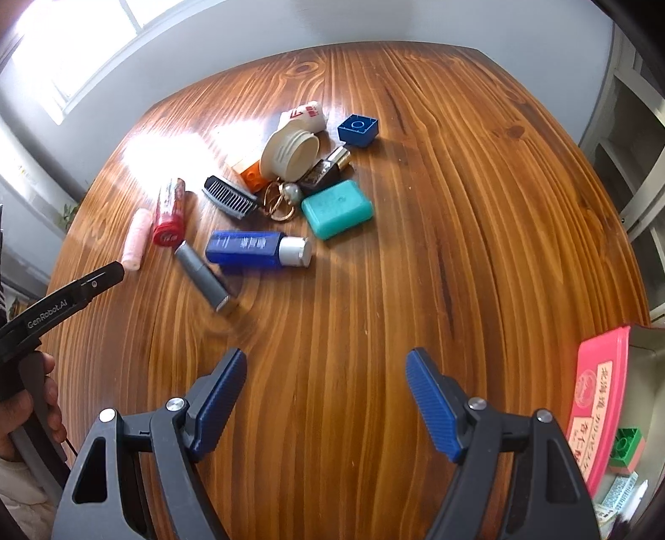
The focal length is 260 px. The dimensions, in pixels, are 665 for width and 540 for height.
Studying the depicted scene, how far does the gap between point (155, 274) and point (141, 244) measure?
0.143 feet

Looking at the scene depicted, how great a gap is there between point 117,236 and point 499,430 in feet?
1.43

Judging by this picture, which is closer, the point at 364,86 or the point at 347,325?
the point at 347,325

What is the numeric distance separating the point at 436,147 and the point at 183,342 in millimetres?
310

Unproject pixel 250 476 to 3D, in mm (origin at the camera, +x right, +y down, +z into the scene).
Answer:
(-59, 148, 136)

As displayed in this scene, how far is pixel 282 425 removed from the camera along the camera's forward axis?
0.498ft

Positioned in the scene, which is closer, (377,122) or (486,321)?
(486,321)

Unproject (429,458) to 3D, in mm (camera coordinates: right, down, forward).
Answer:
(64, 120, 127)

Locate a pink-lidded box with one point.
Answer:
(601, 400)

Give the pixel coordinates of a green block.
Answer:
(625, 446)

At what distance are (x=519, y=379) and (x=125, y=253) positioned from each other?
1.262 feet

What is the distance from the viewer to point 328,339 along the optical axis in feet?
0.57

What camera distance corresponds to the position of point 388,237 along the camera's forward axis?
0.658 feet

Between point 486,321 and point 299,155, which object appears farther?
point 299,155

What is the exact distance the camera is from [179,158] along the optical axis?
12.68 inches

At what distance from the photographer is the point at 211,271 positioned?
196 millimetres

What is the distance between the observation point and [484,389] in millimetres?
140

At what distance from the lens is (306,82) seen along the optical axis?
14.19 inches

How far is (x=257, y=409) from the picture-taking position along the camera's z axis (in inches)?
6.24
